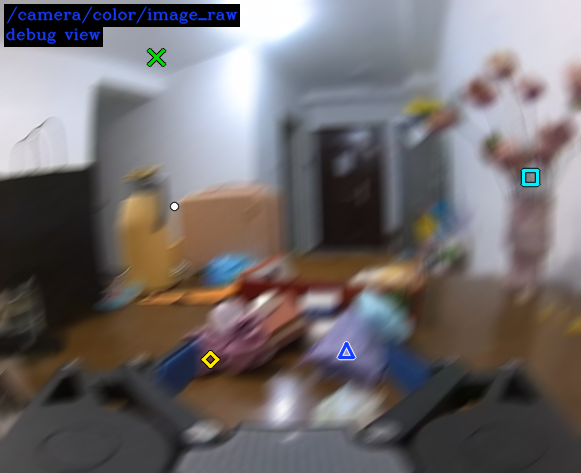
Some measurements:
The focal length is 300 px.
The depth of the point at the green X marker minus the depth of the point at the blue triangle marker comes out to 2.506 meters.
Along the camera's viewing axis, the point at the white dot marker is 3.470 meters out.
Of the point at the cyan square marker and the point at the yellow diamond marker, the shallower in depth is the point at the yellow diamond marker.
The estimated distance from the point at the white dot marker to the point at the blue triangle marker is 3.490 meters.
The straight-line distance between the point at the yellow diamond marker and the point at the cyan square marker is 0.754 meters.
